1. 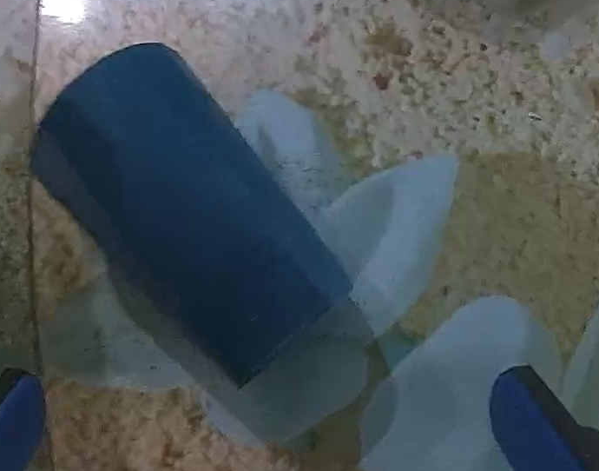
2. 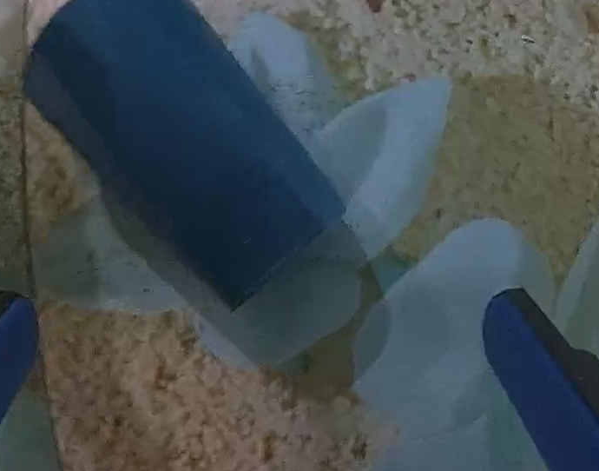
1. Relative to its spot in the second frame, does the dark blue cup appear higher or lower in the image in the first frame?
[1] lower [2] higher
[1] lower
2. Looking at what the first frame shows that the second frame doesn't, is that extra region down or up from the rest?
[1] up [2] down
[1] up
